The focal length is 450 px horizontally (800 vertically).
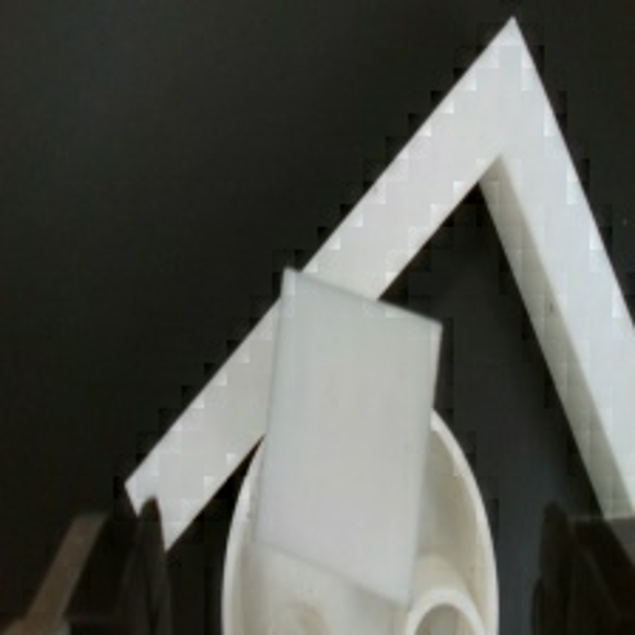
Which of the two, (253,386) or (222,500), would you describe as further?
(222,500)

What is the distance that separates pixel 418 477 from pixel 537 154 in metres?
0.099

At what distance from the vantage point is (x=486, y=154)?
16.2 centimetres

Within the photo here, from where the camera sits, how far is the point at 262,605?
0.186m

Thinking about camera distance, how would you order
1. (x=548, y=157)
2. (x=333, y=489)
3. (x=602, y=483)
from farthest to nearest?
(x=602, y=483) > (x=548, y=157) > (x=333, y=489)

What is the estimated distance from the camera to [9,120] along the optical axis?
19.4cm

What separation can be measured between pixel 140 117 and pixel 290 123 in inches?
2.54

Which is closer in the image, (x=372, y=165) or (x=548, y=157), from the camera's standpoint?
(x=548, y=157)

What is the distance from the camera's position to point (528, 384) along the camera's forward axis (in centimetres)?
19.3

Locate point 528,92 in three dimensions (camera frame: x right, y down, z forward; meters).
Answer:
(0.074, -0.044, 0.160)

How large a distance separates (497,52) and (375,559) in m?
0.116

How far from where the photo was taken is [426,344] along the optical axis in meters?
0.096

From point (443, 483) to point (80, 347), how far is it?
158 mm

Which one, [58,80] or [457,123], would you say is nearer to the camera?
[457,123]

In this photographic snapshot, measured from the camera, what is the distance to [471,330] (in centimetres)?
19.3

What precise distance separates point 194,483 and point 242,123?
0.283ft

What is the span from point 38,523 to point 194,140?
0.117 meters

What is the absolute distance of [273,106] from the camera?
0.192 meters

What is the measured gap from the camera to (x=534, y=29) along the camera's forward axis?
18.9 cm

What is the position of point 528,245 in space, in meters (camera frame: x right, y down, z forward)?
(0.077, -0.014, 0.167)

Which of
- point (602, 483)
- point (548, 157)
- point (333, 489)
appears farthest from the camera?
point (602, 483)

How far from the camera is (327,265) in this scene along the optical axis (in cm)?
16.3

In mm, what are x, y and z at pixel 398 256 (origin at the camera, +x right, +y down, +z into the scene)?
(28, -11, 163)
